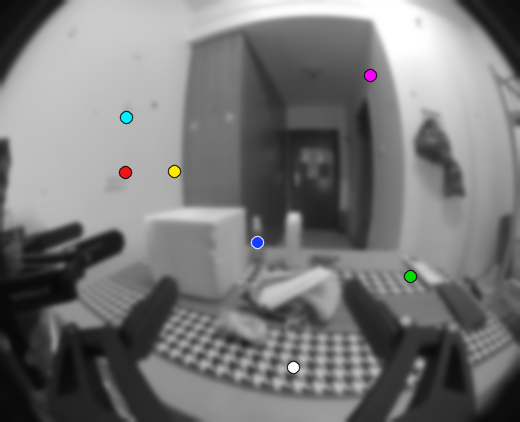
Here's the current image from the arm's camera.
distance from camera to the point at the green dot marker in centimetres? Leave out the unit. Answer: 39.2
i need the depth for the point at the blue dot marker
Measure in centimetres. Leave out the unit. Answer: 55.6
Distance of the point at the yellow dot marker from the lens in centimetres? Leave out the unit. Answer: 161.0
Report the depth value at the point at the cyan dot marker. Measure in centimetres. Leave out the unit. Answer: 100.8
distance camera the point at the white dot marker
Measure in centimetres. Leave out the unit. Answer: 20.2
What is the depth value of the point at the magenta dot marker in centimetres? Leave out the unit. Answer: 145.8
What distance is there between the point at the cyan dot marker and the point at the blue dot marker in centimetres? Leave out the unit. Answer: 128.3
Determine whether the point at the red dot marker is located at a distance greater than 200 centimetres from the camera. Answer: No.
